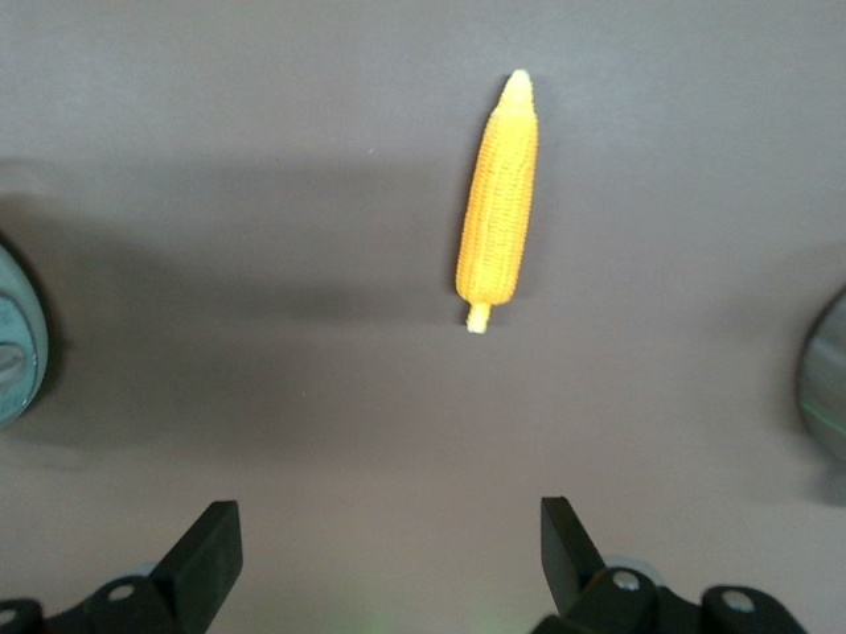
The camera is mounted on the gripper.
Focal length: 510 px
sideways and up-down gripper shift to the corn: 6.9 cm to the right, 12.3 cm up.
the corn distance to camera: 38.7 cm.
